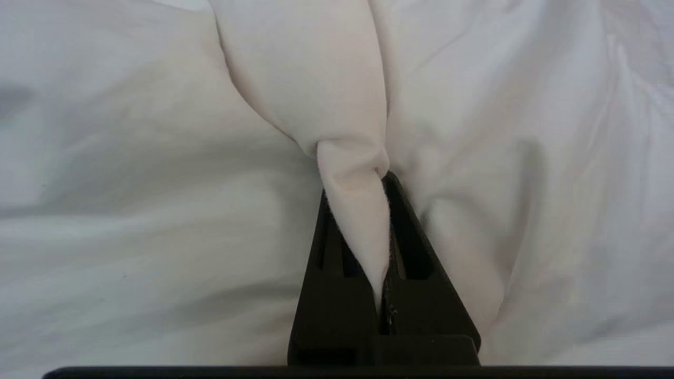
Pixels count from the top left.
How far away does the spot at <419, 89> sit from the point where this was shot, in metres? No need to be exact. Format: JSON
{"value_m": 0.15}

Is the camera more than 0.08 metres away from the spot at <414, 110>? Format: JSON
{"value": true}

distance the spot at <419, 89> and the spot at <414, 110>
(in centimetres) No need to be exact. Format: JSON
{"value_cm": 1}

